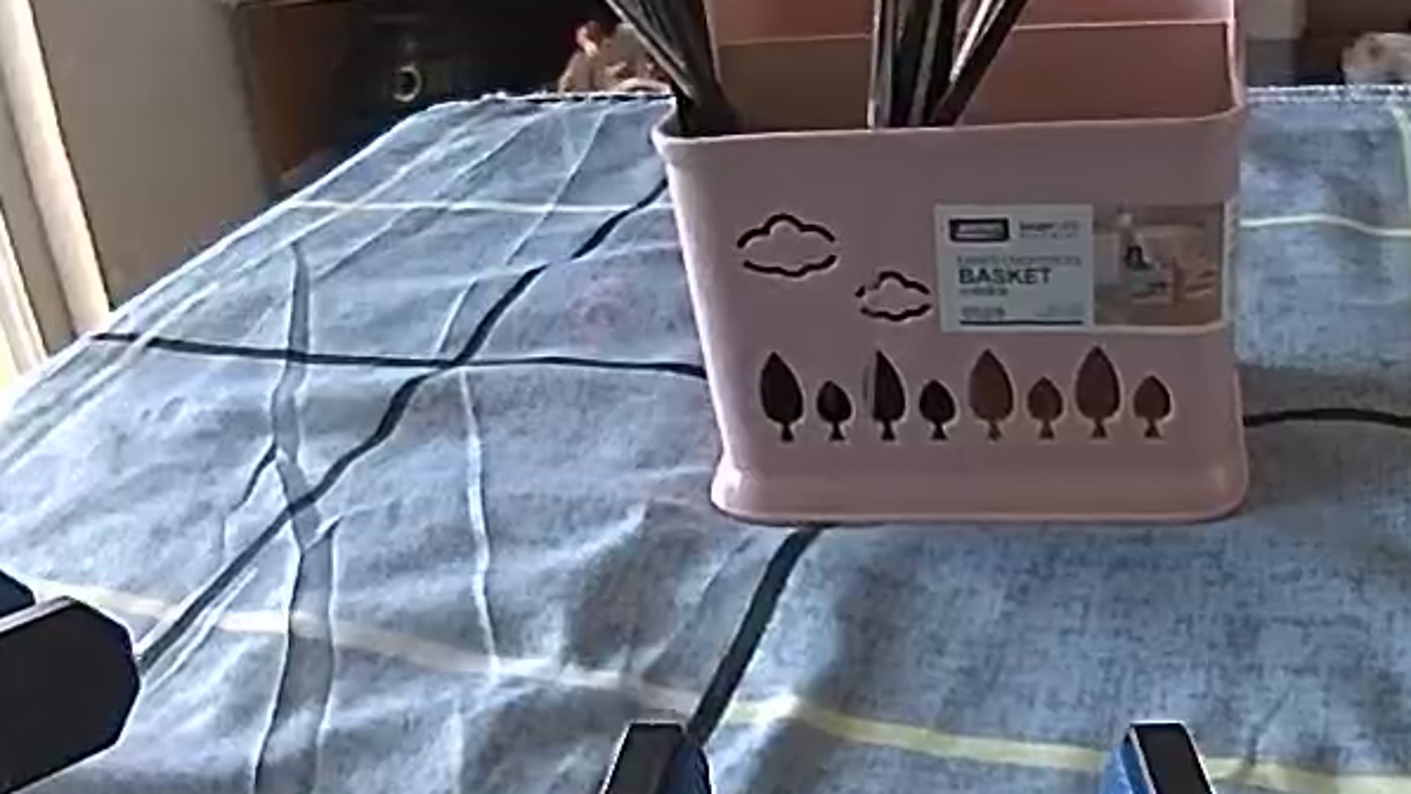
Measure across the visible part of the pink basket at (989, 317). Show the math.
Actual size ≈ 13.8 cm
Opposite edges: (680, 227), (1231, 219)
Apparent size = √((1231 - 680)² + (227 - 219)²) = 551 px
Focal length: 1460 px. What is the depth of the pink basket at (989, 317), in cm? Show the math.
Depth = focal length · actual size / apparent size = 1460 · 13.8 / 551 = 36.6 cm
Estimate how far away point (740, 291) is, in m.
0.374
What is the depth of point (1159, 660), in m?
0.327
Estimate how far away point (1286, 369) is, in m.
0.441
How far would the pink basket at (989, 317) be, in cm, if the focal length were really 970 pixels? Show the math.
Depth = focal length · actual size / apparent size = 970 · 13.8 / 551 = 24.3 cm
